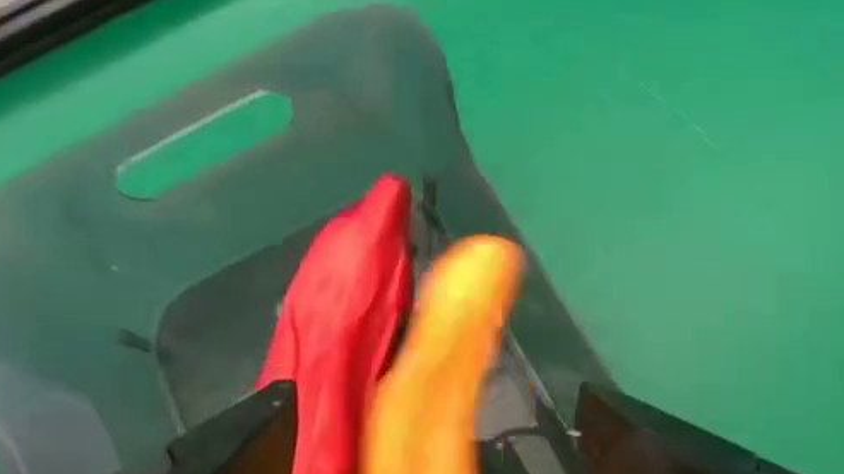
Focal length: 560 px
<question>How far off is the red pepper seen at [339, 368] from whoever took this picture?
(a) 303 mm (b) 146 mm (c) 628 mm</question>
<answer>(b)</answer>
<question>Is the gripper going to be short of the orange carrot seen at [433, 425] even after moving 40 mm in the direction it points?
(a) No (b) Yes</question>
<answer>(a)</answer>
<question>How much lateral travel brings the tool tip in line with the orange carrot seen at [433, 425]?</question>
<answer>right 5 mm</answer>
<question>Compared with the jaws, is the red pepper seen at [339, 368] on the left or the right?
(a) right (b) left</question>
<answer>(b)</answer>
